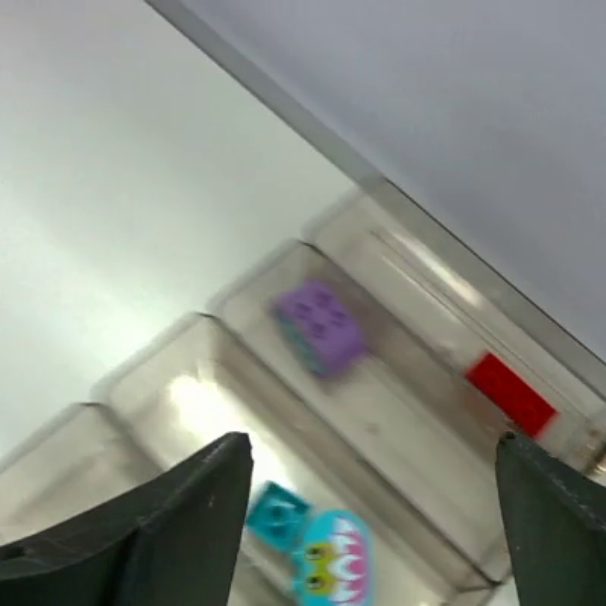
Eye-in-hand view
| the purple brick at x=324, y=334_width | 4.2 cm. |
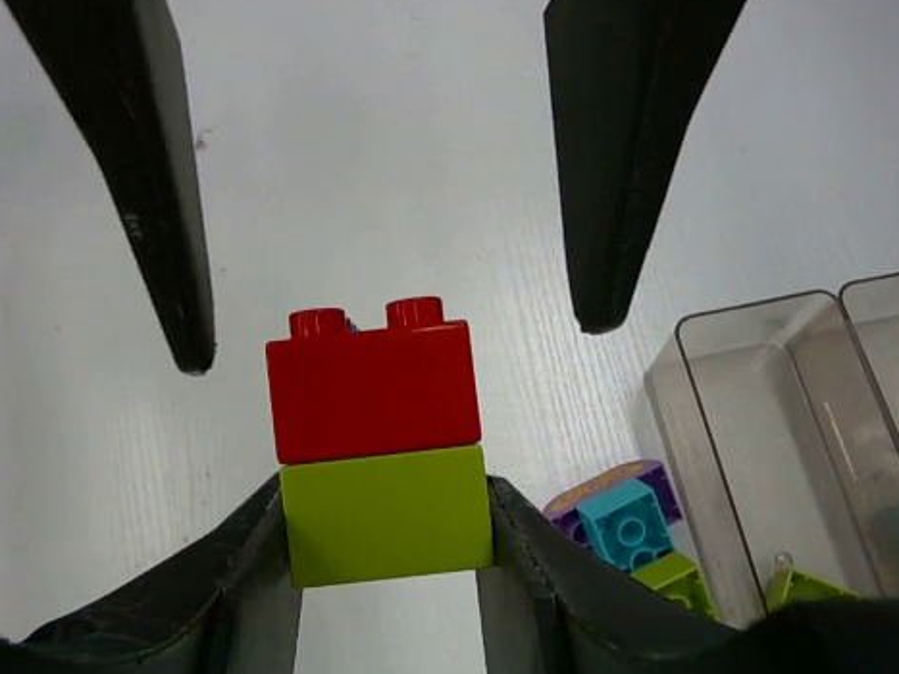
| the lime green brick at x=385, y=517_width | 1.8 cm. |
